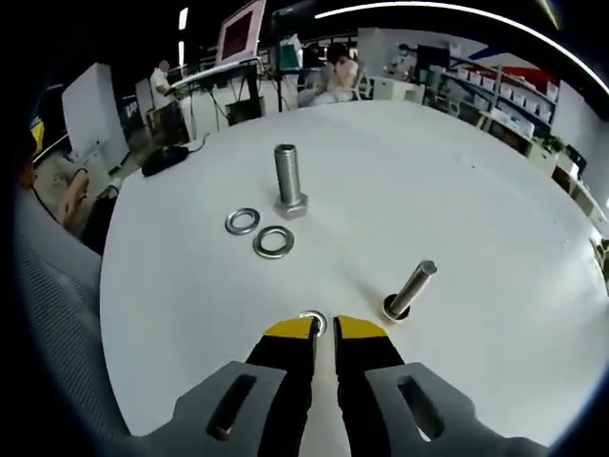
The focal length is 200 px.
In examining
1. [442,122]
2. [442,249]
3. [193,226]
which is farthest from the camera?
[442,122]

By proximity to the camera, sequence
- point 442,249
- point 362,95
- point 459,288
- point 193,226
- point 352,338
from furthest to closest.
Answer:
1. point 362,95
2. point 193,226
3. point 442,249
4. point 459,288
5. point 352,338

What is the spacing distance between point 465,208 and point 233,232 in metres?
0.266

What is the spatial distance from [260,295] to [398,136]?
382mm

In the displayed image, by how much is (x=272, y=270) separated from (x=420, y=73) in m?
4.119

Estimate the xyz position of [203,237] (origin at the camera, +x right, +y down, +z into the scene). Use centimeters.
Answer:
(-11.2, 1.0, 17.4)

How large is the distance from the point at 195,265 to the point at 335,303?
4.83 inches

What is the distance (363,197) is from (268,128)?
0.304m

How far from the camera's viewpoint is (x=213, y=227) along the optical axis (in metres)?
0.184

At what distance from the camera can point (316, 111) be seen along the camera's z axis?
0.487 metres

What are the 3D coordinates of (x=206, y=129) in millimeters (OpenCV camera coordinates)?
(-1066, -934, 1560)

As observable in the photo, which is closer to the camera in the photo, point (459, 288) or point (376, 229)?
point (459, 288)

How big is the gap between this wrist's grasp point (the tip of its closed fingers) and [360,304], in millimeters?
18

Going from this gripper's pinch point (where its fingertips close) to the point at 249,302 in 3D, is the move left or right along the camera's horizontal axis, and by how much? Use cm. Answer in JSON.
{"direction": "left", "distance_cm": 6.0}

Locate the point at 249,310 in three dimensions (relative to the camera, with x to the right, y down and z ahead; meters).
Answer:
(-0.048, 0.058, 0.127)

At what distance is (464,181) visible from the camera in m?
0.249

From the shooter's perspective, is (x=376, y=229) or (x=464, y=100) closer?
(x=376, y=229)

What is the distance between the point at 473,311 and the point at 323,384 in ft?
0.416

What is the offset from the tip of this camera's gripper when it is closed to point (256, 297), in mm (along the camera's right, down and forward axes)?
(-56, -5, 6)

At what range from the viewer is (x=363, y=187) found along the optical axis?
227 mm

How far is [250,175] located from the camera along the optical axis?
24.9cm

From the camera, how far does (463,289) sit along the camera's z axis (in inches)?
5.16

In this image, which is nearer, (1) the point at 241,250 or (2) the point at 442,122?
(1) the point at 241,250

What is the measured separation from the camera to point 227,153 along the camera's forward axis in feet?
1.009

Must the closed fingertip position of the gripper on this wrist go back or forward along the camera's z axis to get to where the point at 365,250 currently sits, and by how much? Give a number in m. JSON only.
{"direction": "forward", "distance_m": 0.035}

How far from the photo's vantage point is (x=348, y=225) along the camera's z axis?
0.604 ft

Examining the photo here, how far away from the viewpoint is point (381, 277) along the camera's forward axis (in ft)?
0.477
